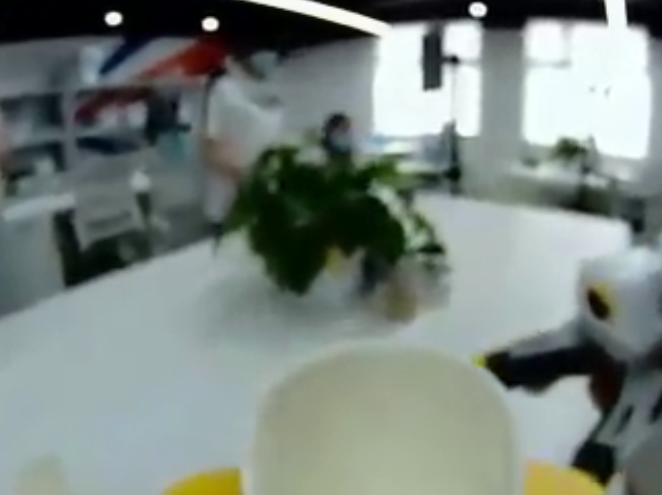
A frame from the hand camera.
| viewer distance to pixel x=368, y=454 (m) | 0.11 |
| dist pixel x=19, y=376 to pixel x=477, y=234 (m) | 1.32 |
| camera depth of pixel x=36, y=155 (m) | 4.09 |
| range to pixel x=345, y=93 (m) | 6.54 |
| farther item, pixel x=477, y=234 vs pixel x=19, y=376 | pixel x=477, y=234 |
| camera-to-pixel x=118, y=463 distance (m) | 0.44 |
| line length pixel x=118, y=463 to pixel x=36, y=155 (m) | 4.96 |
